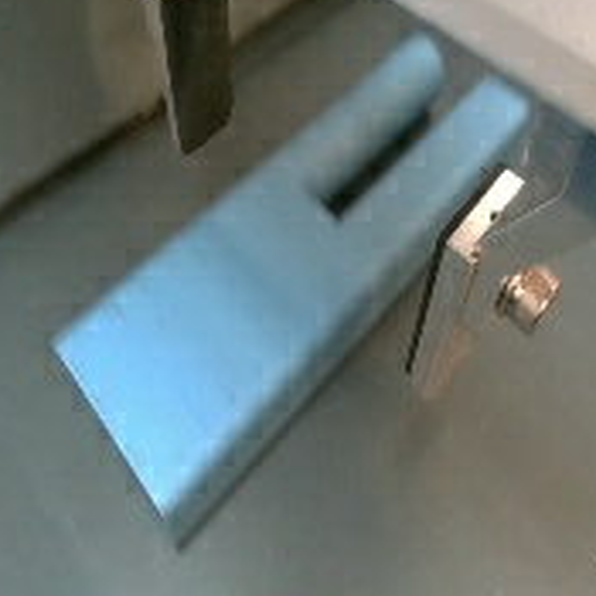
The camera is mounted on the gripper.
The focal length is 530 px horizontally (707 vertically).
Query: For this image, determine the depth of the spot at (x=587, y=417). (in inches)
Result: about 5.7 in
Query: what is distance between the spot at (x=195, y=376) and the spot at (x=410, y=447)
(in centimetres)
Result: about 5.8 cm
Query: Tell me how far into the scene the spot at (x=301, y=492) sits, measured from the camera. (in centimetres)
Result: about 13.5 cm
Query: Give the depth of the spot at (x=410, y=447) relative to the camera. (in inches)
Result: about 5.5 in
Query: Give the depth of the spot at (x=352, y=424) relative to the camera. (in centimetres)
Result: about 14.4 cm
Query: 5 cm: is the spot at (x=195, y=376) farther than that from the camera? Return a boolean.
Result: true
